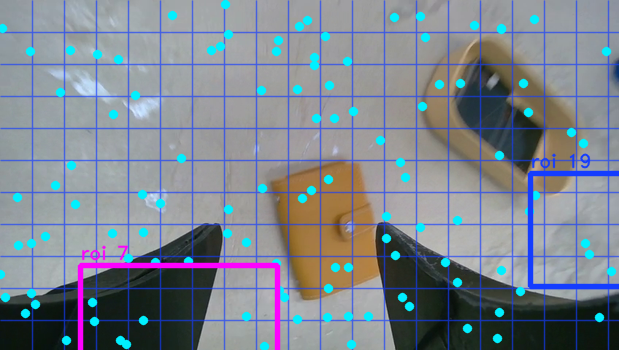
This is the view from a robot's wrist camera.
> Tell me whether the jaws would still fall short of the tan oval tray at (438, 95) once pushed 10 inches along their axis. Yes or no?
No
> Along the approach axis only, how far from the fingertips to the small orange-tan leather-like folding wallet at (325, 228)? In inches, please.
2.5
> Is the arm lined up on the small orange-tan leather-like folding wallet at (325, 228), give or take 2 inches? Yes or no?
No
